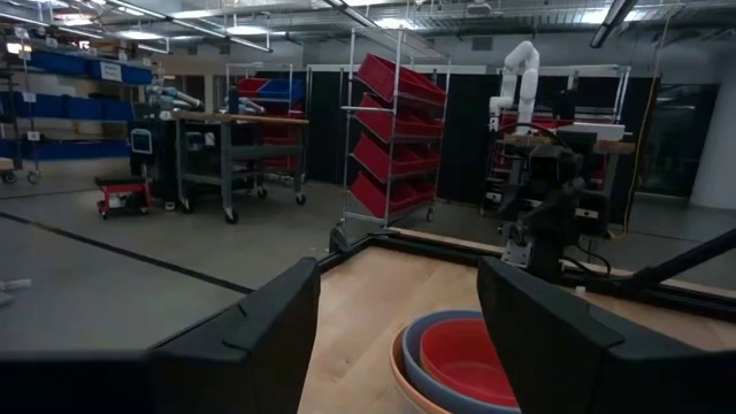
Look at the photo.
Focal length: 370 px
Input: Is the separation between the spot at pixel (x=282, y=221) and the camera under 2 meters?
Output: No
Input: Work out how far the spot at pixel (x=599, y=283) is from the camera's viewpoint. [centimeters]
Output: About 68.1 centimeters
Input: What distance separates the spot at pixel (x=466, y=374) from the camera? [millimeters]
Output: About 360 millimeters
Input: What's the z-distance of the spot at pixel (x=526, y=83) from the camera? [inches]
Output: About 101.5 inches
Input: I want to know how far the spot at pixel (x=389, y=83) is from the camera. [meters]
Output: About 2.823 meters
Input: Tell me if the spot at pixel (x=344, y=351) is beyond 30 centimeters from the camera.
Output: Yes
